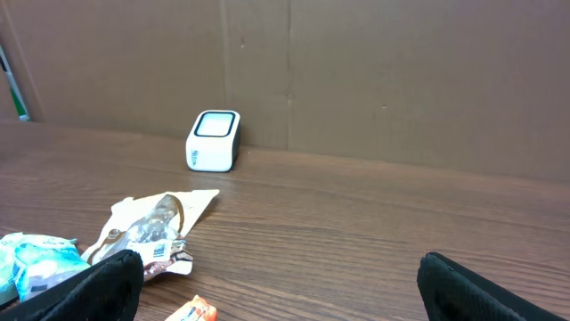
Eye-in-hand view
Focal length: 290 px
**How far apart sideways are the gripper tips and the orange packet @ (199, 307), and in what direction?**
6.9 centimeters left

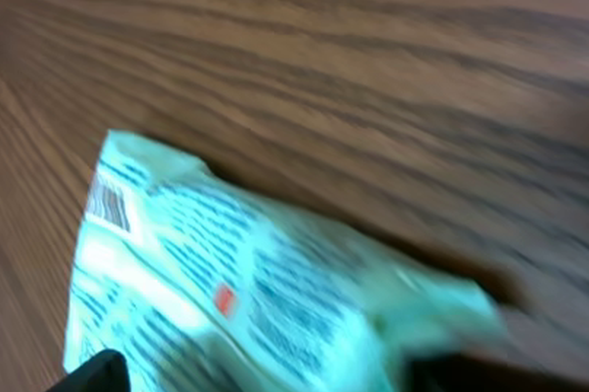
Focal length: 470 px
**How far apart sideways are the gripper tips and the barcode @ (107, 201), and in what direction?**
4.7 centimeters left

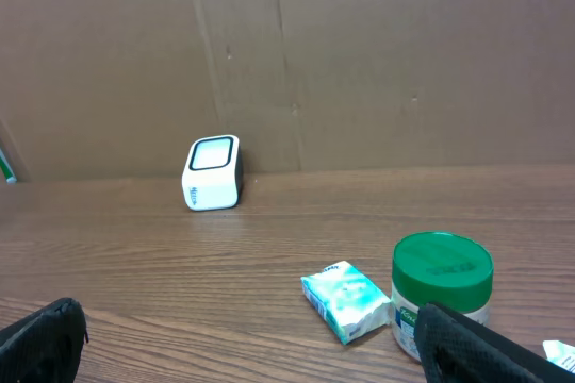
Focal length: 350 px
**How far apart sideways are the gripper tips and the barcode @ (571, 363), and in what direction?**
19.5 centimeters right

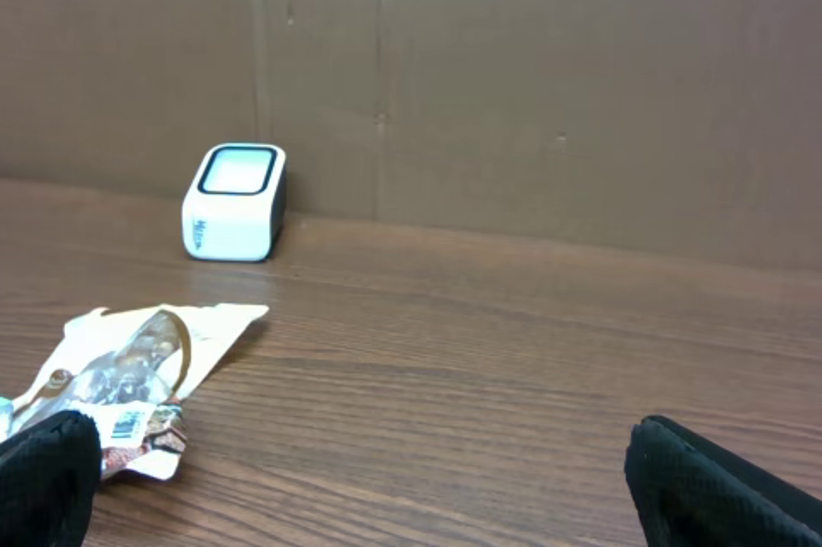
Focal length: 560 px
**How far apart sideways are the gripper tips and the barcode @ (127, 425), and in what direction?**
13.3 centimeters left

